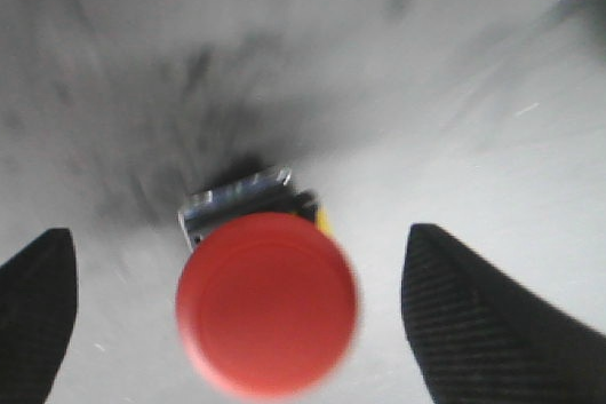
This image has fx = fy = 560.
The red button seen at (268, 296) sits 0.4 inches from the gripper's fingertips.
